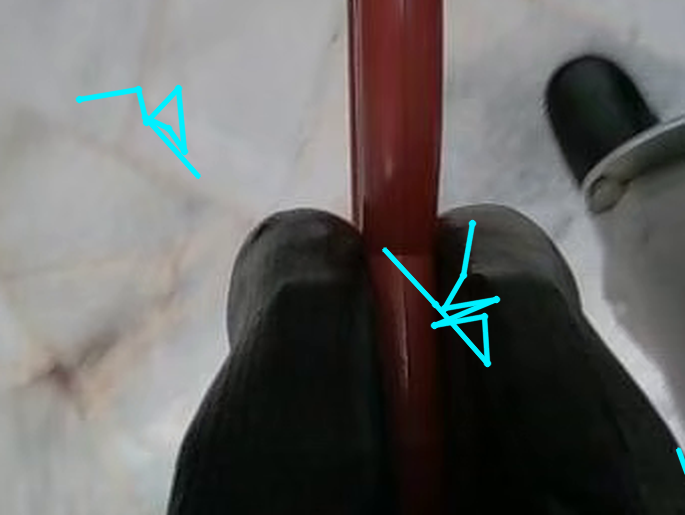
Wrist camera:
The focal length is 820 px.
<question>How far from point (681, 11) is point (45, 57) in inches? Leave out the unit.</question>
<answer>19.5</answer>
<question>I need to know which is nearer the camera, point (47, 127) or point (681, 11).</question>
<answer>point (681, 11)</answer>
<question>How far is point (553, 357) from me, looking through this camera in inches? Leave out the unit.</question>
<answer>2.7</answer>
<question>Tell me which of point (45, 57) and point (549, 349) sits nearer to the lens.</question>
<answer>point (549, 349)</answer>
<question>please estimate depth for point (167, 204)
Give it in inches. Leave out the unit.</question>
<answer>26.3</answer>
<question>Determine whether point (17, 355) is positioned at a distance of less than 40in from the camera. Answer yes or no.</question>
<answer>yes</answer>
